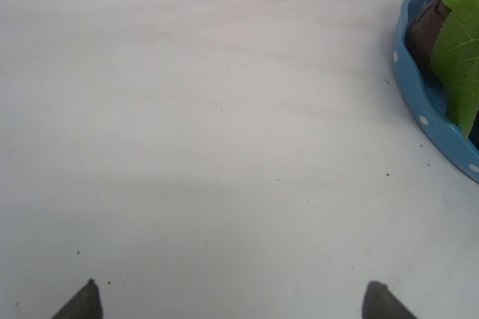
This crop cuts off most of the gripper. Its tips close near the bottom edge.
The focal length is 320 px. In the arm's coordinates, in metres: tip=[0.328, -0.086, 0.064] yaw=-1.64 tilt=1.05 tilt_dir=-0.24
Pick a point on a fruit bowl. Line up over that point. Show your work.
Fruit bowl: at (421, 91)
Going straight down, the gripper lands at: (198, 311)
Gap right in the picture ≈ 0.141 m
Gap up in the picture ≈ 0.122 m
Picture right, in the arm's axes = (cos(yaw), sin(yaw)) = (cos(-1.64), sin(-1.64)) = (-0.069, -0.998)
Picture up, in the arm's axes = (-sin(yaw), cos(yaw)) = (0.998, -0.069)
Move = gap right · picture right + gap up · picture up = 0.141 · (-0.069, -0.998) + 0.122 · (0.998, -0.069) = (0.112, -0.149) m
Goal = tip + move = (0.328, -0.086) + (0.112, -0.149) = (0.440, -0.235) m
Length of the move = √(0.112² + (-0.149)²) = 0.186 m
Already lined up (within 0.02 m)? 0.186 ≥ 0.02, so no
